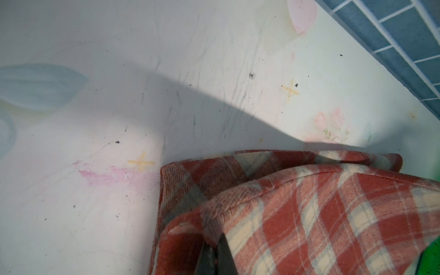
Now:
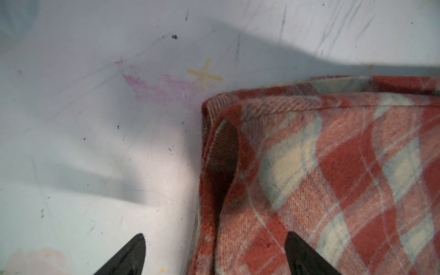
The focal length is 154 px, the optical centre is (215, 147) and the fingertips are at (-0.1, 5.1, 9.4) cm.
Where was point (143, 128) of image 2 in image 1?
[94, 204]
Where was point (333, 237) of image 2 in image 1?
[262, 267]
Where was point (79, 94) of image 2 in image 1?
[43, 188]
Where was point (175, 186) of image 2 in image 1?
[122, 244]
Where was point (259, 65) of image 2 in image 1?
[181, 150]
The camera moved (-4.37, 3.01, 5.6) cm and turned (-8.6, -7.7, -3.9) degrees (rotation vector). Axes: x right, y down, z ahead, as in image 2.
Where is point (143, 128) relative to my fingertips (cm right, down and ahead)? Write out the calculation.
Match in image 1: (94, 204)
Lens distortion: small, but non-square pixels can throw off triangulation
Depth ≈ 10.1 cm
Right of the camera = (x − centre x) × depth / focal length = (143 − 215) × 10.1 / 154 = -4.7 cm
Down from the camera = (y − centre y) × depth / focal length = (128 − 147) × 10.1 / 154 = -1.2 cm
Offset = (right, down, depth) − fingertips = (-4.7, -1.2, 10.1) − (-0.1, 5.1, 9.4) = (-4.6, -6.3, 0.7) cm
Between the fingers? no
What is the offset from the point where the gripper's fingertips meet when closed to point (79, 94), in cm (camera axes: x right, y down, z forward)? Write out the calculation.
Match in image 1: (43, 188)
Lens distortion: small, but non-square pixels can throw off triangulation
Depth ≈ 8.9 cm
Right of the camera ≈ -7.8 cm
Down from the camera ≈ -2.9 cm
Offset = (right, down, depth) − fingertips = (-7.8, -2.9, 8.9) − (-0.1, 5.1, 9.4) = (-7.7, -8.0, -0.5) cm
Between the fingers? no
